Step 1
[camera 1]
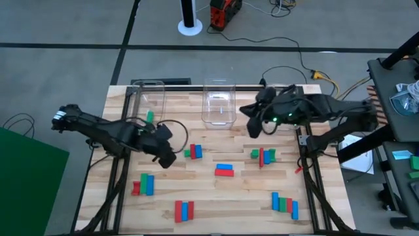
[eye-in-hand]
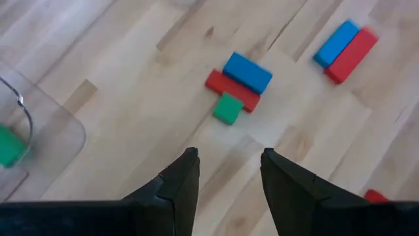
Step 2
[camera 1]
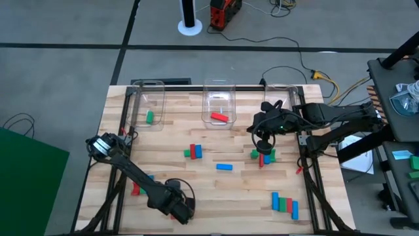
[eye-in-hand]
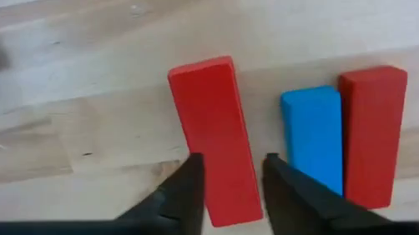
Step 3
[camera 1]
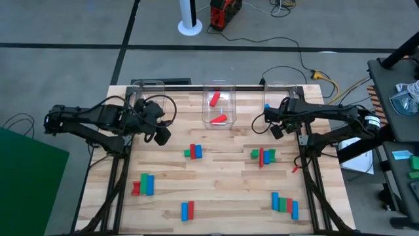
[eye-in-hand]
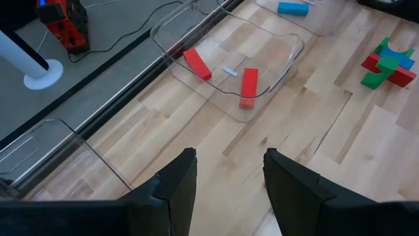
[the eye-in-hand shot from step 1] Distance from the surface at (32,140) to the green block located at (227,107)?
26.2 centimeters

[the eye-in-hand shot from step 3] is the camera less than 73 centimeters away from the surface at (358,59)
yes

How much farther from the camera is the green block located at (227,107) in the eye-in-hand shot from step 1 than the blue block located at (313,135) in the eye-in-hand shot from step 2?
14.0 centimeters

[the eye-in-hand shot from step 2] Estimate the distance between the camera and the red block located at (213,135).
12.4 centimeters

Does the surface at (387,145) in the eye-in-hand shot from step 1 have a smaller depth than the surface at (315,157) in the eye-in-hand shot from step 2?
no

